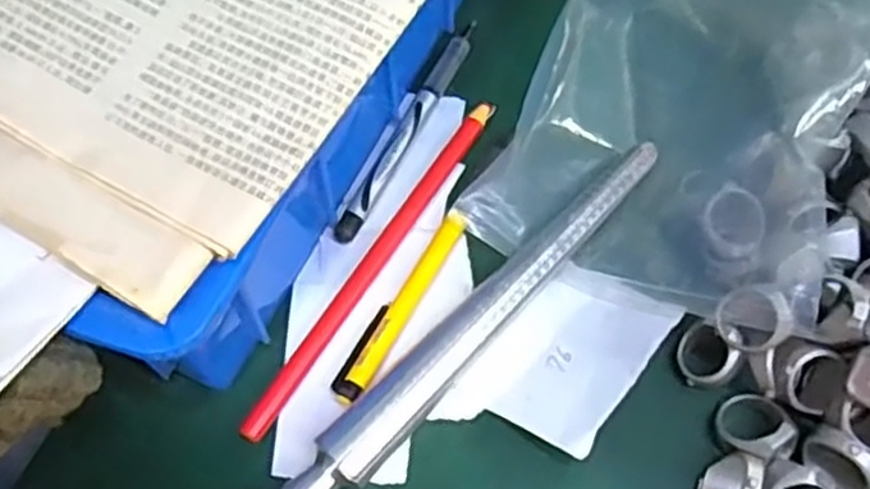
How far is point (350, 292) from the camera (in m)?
0.326
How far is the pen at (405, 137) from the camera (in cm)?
35.3
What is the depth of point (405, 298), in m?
0.317
